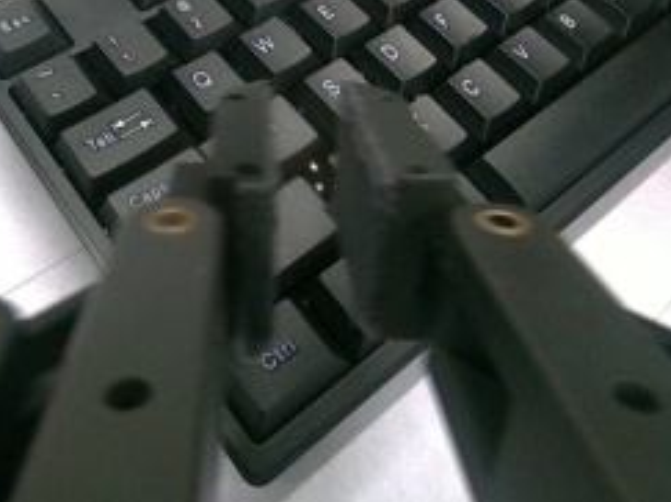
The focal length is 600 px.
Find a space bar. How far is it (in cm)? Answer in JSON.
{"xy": [531, 166], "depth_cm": 13.3}
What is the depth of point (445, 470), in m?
0.12
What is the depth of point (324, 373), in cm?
10.9
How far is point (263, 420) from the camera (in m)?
0.10
